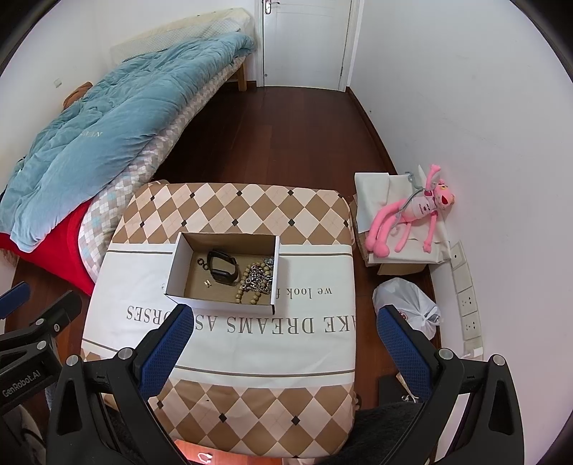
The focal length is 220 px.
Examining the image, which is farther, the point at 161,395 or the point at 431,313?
the point at 431,313

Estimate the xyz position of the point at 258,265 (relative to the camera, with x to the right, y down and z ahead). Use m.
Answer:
(-0.049, 0.042, 0.412)

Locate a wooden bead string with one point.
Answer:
[243,286]

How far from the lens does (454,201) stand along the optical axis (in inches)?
25.25

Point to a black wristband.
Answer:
[223, 267]

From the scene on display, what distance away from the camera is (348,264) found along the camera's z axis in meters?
0.427

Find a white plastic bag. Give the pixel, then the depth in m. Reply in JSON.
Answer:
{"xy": [408, 304], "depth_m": 0.674}

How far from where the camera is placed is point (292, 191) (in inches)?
20.23

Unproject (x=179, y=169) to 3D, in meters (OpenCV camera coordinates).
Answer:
(-0.655, -0.461, 1.208)

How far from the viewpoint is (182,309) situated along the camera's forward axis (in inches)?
3.87

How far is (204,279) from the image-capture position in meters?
0.399

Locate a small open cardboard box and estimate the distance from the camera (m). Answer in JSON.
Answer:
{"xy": [177, 265], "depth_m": 0.356}

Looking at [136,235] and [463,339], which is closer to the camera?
[136,235]

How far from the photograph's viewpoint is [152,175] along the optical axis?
628 millimetres

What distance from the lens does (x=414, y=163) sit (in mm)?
916

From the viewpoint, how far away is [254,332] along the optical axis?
1.168ft

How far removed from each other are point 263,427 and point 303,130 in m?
1.624

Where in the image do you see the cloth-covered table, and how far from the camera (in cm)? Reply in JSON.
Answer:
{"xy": [315, 250], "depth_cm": 43.9}

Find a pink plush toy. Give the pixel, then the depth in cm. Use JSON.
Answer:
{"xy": [412, 215], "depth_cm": 75.8}

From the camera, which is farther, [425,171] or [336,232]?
[425,171]

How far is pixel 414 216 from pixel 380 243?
0.243 meters

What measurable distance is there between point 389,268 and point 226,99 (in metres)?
2.011

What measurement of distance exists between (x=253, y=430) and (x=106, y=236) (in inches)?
22.59
